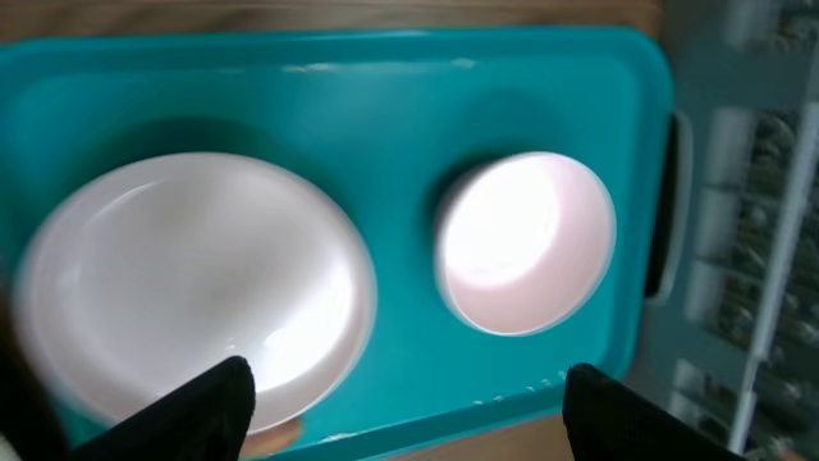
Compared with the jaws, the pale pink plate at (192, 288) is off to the left.
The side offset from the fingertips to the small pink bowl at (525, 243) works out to 3 in to the right.
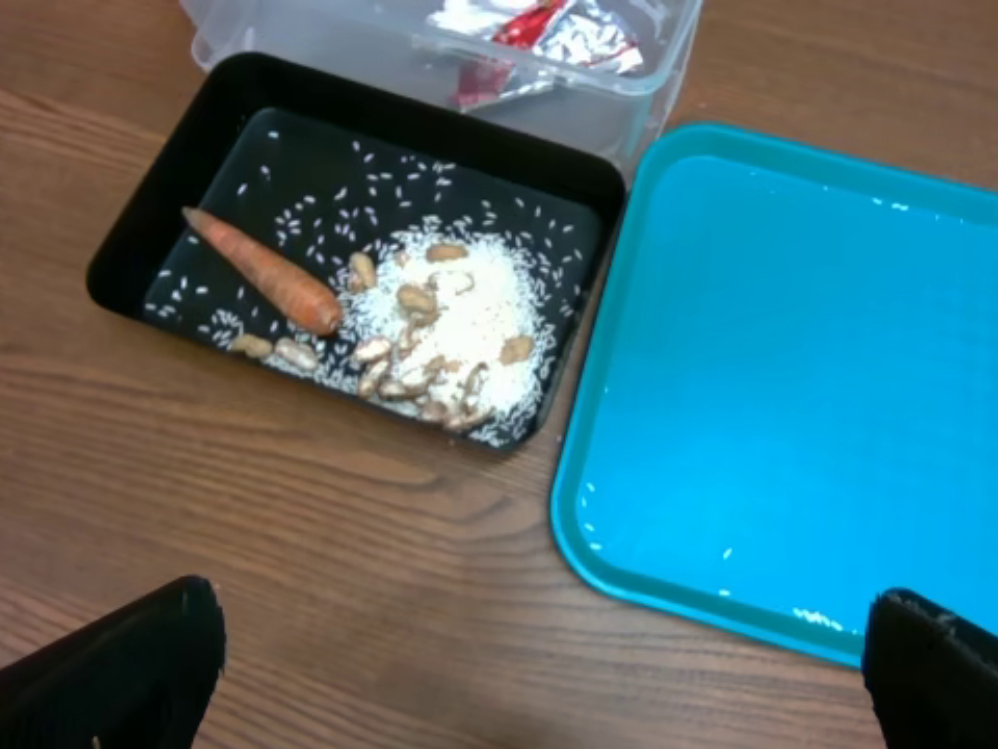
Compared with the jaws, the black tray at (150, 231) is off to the left.
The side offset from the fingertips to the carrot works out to 7 in to the left.
